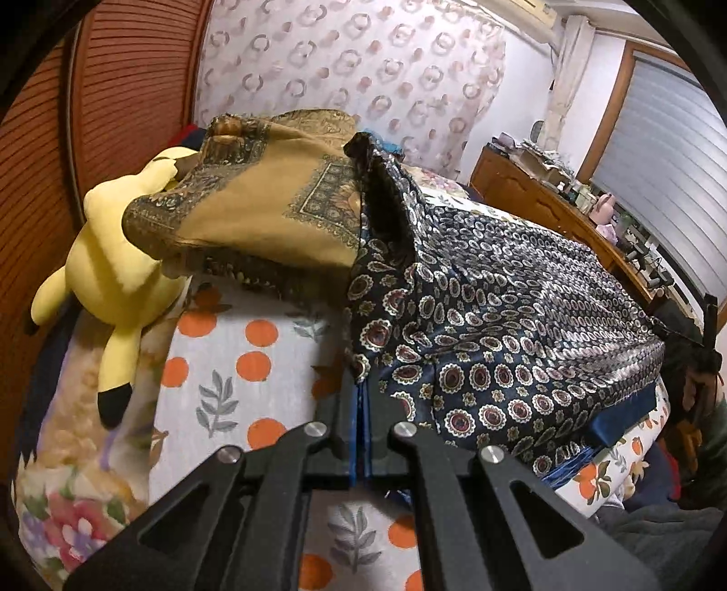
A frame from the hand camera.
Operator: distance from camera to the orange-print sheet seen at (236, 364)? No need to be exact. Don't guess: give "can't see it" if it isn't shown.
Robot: 6 inches
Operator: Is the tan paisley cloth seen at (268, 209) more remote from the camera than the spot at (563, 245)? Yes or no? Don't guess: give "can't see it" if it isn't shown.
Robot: no
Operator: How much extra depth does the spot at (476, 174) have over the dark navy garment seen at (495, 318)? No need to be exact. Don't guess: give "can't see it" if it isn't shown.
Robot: 75 inches
